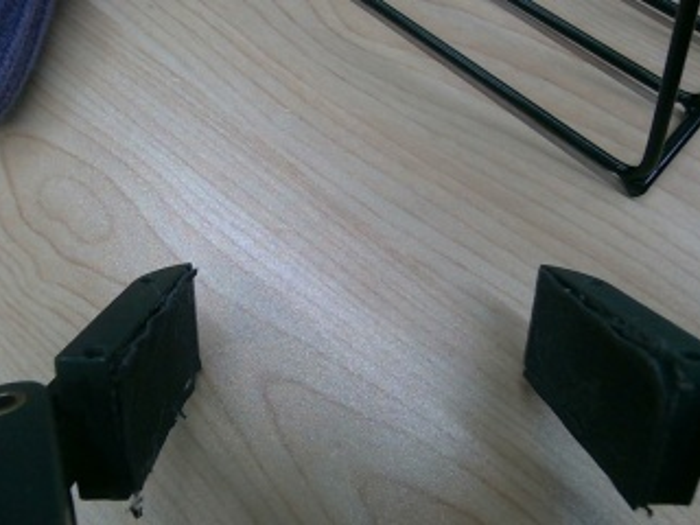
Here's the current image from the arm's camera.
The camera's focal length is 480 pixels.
What's farther from the viewpoint: the spot at pixel (357, 335) or the spot at pixel (556, 130)? Answer in JSON.
Answer:
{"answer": "spot at pixel (556, 130)"}
Which one is farther, camera-wise: the spot at pixel (366, 49) or the spot at pixel (219, 491)? Answer in JSON.
Answer:
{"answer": "spot at pixel (366, 49)"}
Can you see whether the spot at pixel (327, 438) or the spot at pixel (429, 219) is farther from the camera? Answer in JSON.
Answer:
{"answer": "spot at pixel (429, 219)"}
Please tell me the depth of the spot at pixel (666, 278) as seen from the camera. [centimetres] Answer in JSON.
Answer:
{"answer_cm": 12.1}
